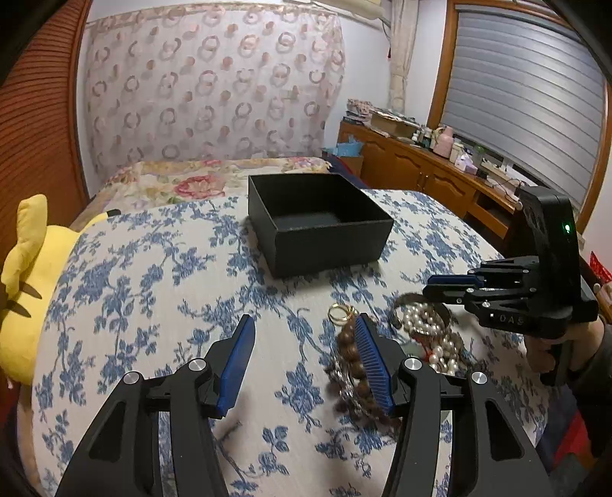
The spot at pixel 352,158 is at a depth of 1.807 meters.
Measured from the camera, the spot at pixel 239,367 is 0.087 meters away.
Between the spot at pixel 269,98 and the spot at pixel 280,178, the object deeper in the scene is the spot at pixel 269,98.
